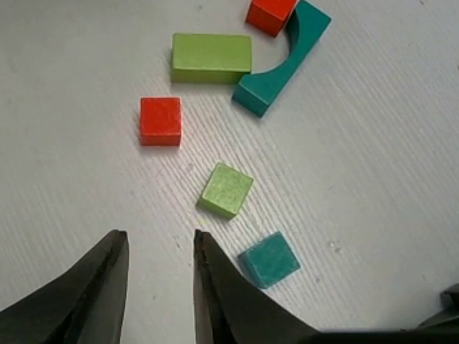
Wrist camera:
Trimming the image upward from its lower edge, which of the red cube near (275, 0) or the lime-green block near (205, 59) is the last to be trimmed off? the red cube
Starting at the lime-green block near (205, 59) in the picture, which horizontal direction leads away from the red cube near (275, 0), right or left? left
If the lime-green block near (205, 59) is tapped gently on its right side as the camera sees it, so it shifts a bit, are the red cube near (275, 0) and the lime-green block near (205, 59) closer together or further apart afterwards? further apart
